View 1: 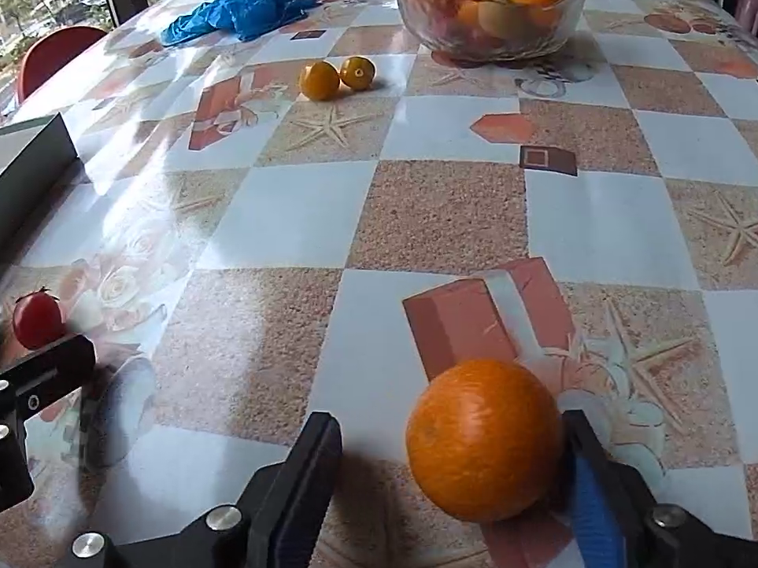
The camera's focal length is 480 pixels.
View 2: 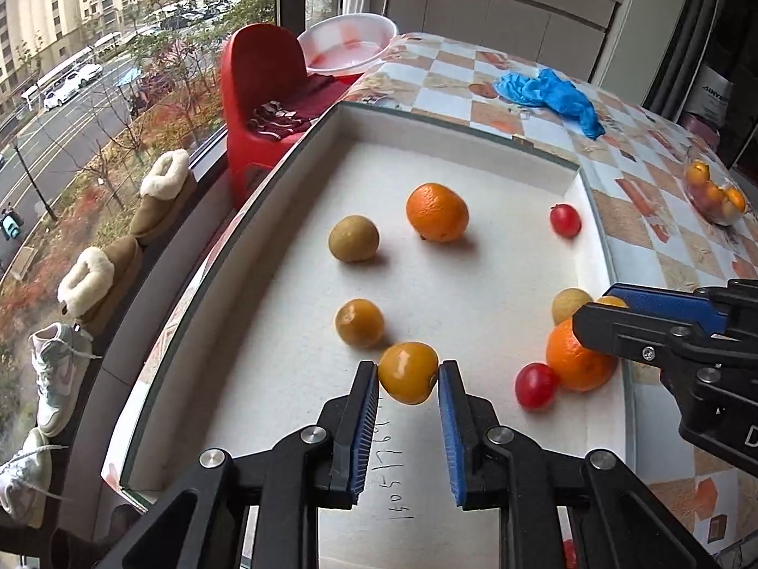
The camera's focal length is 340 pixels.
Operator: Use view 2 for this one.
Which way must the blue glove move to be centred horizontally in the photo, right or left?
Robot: left
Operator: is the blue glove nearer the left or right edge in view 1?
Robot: left
